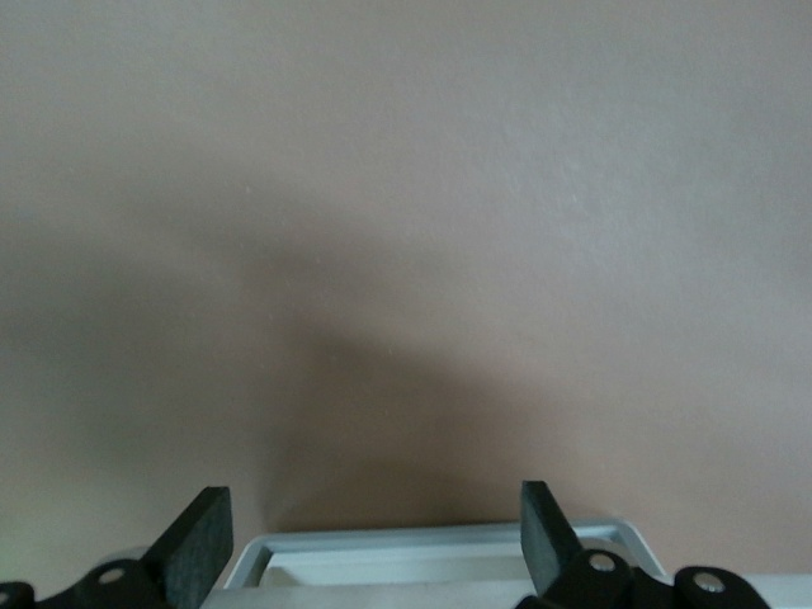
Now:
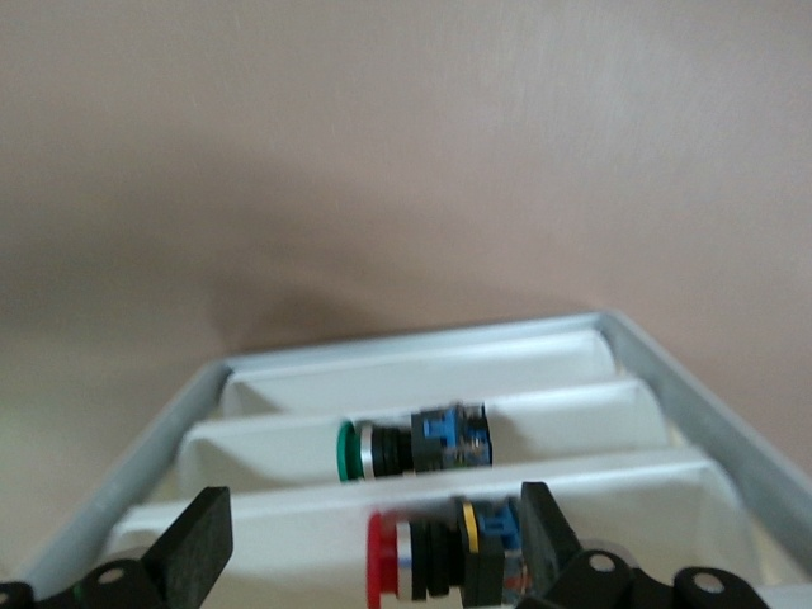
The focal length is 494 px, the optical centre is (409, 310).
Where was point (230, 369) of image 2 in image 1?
[269, 551]
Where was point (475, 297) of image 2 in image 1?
[502, 502]
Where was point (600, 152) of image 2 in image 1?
[624, 392]
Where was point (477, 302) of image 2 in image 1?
[504, 506]
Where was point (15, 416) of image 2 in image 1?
[50, 566]
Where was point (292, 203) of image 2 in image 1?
[345, 408]
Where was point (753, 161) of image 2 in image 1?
[759, 411]
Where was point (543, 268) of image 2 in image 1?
[567, 483]
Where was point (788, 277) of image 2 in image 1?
[793, 511]
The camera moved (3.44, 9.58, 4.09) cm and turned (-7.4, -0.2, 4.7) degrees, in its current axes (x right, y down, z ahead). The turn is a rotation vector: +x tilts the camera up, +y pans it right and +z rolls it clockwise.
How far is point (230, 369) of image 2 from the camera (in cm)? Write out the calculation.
Match in image 1: (269, 551)
Lens distortion: small
Without the rotation = (269, 551) rotated by (7.4, 0.2, -4.7) degrees = (295, 486)
Disparity in y = 486 - 369 = 117 px
Pixels from centre = 486 - 310 = 176 px
Depth = (focal length · move down - pixels from centre · move ahead) / disparity = (494 · 9.58 - 176 · 4.09) / 117 = (4732.52 - 719.84) / 117 = 4012.68 / 117 = 34.3 cm
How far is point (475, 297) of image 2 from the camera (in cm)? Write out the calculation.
Match in image 1: (502, 502)
Lens distortion: small
Without the rotation = (502, 502) rotated by (7.4, 0.2, -4.7) degrees = (512, 424)
Disparity in y = 424 - 297 = 127 px
Pixels from centre = 424 - 310 = 114 px
Depth = (focal length · move down - pixels from centre · move ahead) / disparity = (494 · 9.58 - 114 · 4.09) / 127 = (4732.52 - 466.26) / 127 = 4266.26 / 127 = 33.6 cm
